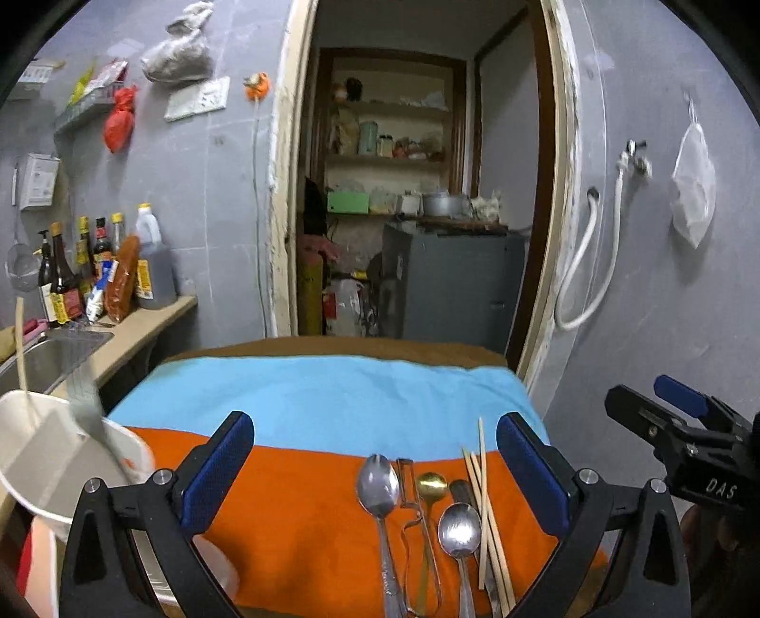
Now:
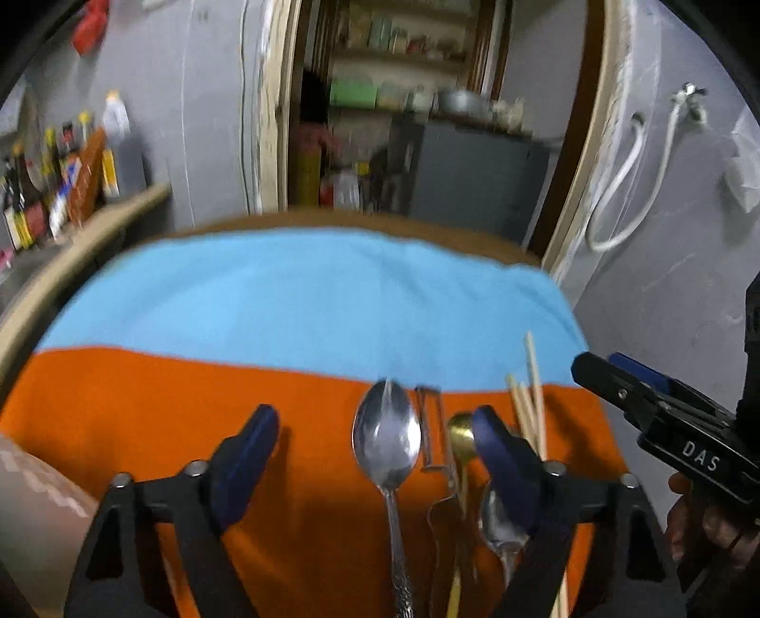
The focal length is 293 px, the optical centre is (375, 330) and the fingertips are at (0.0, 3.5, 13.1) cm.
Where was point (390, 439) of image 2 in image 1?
[380, 486]
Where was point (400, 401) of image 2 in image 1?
[384, 466]
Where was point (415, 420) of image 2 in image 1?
[396, 478]
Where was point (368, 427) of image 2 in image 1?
[364, 480]
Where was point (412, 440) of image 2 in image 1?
[393, 488]
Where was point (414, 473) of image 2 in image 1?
[396, 508]
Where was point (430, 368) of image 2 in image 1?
[406, 447]
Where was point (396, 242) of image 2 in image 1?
[385, 362]
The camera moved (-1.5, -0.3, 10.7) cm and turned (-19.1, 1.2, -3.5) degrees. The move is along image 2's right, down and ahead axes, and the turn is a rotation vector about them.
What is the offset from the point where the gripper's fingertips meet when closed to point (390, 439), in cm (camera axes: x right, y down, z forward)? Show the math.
Same point in image 1: (380, 486)
Lens distortion: too large to triangulate
Estimated depth: about 13.6 cm
Right of the camera: about 0.7 cm
Down from the camera: about 5.3 cm
From the fingertips = (right, down, depth) - fingertips = (0.7, 5.3, 13.6) - (0.0, 3.5, 13.1) = (0.7, 1.8, 0.5) cm
Is that point where the fingertips would close? no
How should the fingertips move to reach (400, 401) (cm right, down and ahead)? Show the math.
Same point in image 1: (384, 466)
Lens distortion: too large to triangulate
Estimated depth: about 14.8 cm
Right of the camera = (x - centre x) * depth / focal length = (400 - 375) * 14.8 / 293 = 1.3 cm
Down from the camera = (y - centre y) * depth / focal length = (401 - 330) * 14.8 / 293 = 3.6 cm
From the fingertips = (right, down, depth) - fingertips = (1.3, 3.6, 14.8) - (0.0, 3.5, 13.1) = (1.3, 0.1, 1.7) cm
Is that point where the fingertips would close? no
